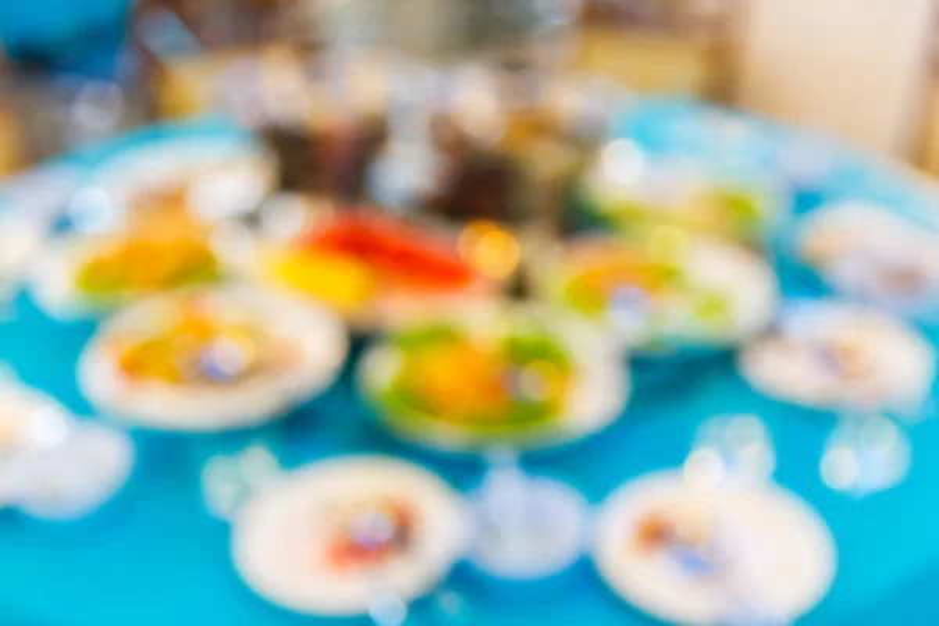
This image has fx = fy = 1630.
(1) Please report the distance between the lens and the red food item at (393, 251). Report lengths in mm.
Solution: 1802 mm
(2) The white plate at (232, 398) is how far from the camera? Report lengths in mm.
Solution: 1594 mm
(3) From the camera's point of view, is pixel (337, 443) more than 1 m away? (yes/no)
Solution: Yes
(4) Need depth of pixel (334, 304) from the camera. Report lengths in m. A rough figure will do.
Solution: 1.74 m
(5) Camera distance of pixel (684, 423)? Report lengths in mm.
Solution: 1609 mm
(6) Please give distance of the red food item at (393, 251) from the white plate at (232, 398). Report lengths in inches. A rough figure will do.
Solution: 12 in
